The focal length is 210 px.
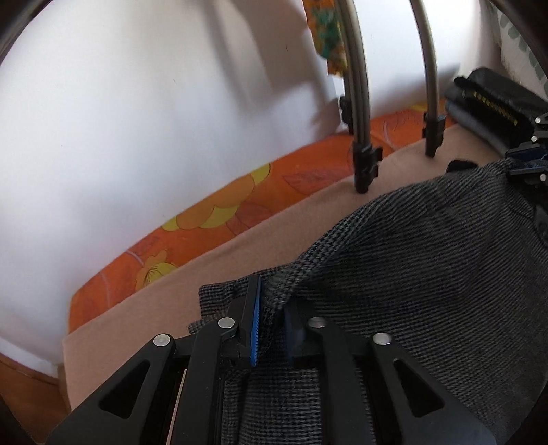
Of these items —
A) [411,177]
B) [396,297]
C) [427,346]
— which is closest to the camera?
[427,346]

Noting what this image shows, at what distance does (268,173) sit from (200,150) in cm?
8.0

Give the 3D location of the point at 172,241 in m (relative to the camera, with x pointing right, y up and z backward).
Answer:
(-0.111, -0.016, -0.225)

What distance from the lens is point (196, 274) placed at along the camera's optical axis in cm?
18.4

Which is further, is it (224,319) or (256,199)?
(256,199)

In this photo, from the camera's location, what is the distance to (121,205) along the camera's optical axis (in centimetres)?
20.5

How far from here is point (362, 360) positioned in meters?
0.06

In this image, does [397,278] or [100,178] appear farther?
[100,178]

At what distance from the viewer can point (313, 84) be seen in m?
0.19

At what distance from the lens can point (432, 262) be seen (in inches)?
3.81

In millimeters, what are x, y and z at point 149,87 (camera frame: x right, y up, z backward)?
(-107, 126, -136)

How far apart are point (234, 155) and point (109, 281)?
24.6 cm

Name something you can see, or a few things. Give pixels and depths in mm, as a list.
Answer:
- white wall (137,137): 164 mm
- orange flowered cover (219,212): 224 mm
- beige sheet (240,253): 182 mm

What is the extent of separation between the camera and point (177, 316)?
6.41 inches

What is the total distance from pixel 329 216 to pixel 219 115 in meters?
0.14

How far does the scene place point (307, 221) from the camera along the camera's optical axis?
0.582 ft

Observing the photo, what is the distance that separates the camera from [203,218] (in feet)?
0.75

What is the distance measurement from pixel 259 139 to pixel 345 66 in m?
0.12
